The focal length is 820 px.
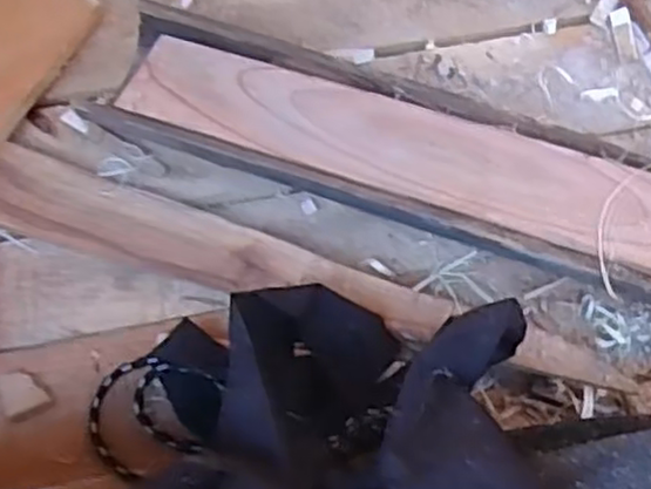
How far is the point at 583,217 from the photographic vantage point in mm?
483

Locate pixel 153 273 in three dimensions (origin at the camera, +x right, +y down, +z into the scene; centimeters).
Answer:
(-11.0, 1.8, 54.3)

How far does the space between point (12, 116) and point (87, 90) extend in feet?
0.178

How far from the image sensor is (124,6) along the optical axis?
599mm

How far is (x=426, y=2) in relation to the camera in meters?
0.606

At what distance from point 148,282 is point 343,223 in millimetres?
132

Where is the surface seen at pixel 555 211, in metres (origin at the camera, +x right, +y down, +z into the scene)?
(0.139, -0.020, 0.487)

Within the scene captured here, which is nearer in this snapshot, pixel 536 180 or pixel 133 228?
pixel 536 180

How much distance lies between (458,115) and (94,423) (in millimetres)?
292

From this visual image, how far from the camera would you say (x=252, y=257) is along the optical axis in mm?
527

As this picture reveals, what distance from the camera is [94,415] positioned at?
512mm

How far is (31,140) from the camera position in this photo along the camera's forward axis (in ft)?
1.861

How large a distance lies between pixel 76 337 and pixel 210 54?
198mm

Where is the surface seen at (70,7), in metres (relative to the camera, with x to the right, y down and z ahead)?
(-0.177, -0.167, 0.588)

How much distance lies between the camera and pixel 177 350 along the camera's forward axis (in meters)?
0.505

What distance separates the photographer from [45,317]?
540 millimetres

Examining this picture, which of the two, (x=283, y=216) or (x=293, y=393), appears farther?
(x=283, y=216)

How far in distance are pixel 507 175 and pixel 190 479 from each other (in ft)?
0.843

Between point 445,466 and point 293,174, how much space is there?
0.721ft

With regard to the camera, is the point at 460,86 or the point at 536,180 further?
the point at 460,86

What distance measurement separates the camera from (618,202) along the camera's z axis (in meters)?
0.485
